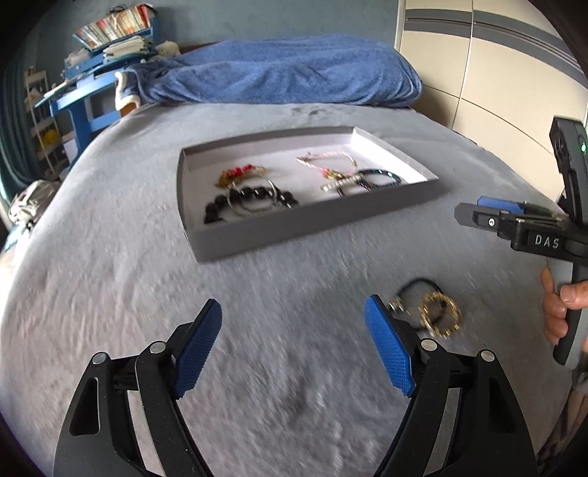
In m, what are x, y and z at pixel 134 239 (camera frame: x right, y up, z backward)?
(-0.162, 0.004, -0.188)

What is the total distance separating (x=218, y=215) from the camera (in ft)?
0.698

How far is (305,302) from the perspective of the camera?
15.4 cm

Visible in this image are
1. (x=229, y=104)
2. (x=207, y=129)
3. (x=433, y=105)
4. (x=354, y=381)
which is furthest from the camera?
(x=433, y=105)

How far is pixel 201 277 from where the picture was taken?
0.538ft

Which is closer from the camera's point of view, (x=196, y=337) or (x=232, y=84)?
(x=196, y=337)

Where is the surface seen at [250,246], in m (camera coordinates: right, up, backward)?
(-0.036, -0.002, -0.181)

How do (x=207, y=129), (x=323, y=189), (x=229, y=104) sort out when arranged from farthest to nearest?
(x=229, y=104) → (x=207, y=129) → (x=323, y=189)

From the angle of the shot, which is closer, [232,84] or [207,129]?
[207,129]

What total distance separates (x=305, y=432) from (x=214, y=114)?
2.283 feet

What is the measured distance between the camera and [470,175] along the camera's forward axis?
36.6 cm

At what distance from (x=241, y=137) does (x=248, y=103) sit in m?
0.625

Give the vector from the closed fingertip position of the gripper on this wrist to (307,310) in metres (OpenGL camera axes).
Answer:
(0.009, -0.012, -0.019)

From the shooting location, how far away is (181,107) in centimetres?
67.2

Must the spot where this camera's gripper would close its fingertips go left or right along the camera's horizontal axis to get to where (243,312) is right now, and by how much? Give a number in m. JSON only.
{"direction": "left", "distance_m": 0.034}

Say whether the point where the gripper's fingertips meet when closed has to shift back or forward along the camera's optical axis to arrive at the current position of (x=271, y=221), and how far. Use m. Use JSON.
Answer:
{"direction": "forward", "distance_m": 0.041}

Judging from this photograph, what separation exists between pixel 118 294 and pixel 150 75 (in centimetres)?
102.4

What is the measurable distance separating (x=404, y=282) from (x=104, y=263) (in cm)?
27.5

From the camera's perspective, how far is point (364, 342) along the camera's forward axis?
0.435 ft

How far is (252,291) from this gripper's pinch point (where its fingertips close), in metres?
0.041

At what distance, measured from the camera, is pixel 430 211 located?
9.72 inches

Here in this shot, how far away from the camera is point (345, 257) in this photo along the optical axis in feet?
0.612

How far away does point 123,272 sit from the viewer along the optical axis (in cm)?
15.8

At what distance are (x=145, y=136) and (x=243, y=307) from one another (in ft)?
1.736

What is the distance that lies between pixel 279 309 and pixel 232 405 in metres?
0.072

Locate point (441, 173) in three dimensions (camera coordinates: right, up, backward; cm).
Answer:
(27.5, 13.0, -34.5)

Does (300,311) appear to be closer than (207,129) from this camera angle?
Yes
